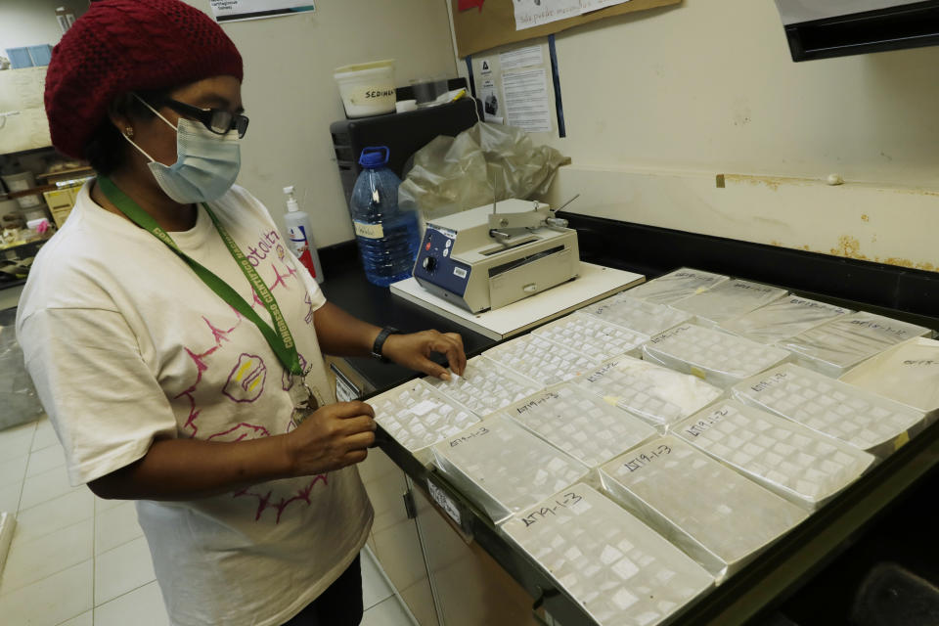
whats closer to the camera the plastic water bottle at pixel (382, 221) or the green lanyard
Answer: The green lanyard
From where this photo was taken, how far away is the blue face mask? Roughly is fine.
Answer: 34 inches
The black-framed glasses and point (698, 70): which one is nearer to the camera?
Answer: The black-framed glasses
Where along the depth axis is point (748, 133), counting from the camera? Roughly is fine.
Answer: 49 inches
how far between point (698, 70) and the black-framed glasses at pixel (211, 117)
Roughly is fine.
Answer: 35 inches
